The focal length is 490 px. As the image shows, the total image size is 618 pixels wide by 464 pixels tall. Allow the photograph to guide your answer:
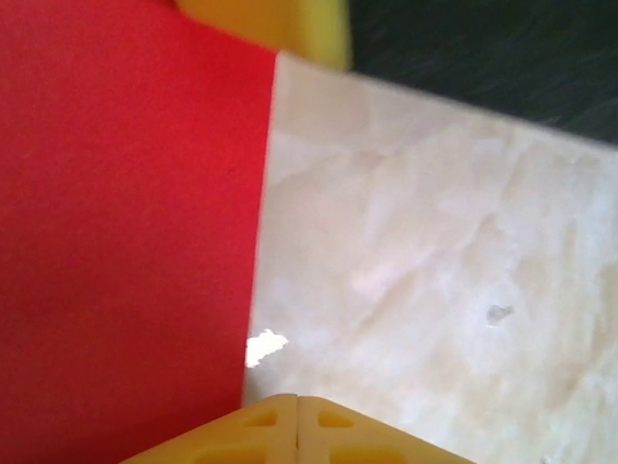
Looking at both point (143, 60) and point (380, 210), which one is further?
point (380, 210)

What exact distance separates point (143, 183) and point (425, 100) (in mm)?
74

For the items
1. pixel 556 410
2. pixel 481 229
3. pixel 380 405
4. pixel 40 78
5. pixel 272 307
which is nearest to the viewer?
pixel 40 78

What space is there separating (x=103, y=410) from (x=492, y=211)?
11.4 cm

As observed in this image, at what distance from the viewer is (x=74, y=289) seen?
0.074m

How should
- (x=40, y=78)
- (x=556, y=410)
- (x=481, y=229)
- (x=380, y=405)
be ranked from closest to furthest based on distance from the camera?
(x=40, y=78) < (x=380, y=405) < (x=481, y=229) < (x=556, y=410)

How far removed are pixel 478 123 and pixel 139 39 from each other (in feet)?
0.307

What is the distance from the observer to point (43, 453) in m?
0.073

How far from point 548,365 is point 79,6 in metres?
0.175

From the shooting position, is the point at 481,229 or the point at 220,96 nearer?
the point at 220,96

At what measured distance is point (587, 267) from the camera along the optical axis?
18.7 cm

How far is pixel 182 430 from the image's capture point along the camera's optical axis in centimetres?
8.7

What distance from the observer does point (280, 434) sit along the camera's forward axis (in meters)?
0.074

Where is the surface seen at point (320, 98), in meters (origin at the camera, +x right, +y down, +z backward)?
(0.002, -0.027, -0.101)

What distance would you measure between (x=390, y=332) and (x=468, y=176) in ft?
0.157

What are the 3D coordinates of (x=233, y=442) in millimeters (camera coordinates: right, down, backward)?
(-11, 31, -72)

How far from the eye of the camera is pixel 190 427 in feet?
0.289

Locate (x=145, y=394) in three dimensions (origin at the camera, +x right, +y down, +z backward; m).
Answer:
(-0.028, 0.028, -0.082)

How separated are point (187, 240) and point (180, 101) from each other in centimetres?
2.3

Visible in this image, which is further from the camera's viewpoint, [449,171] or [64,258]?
[449,171]

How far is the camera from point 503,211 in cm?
14.7

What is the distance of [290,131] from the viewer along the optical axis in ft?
0.319

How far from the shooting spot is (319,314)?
10.5 cm
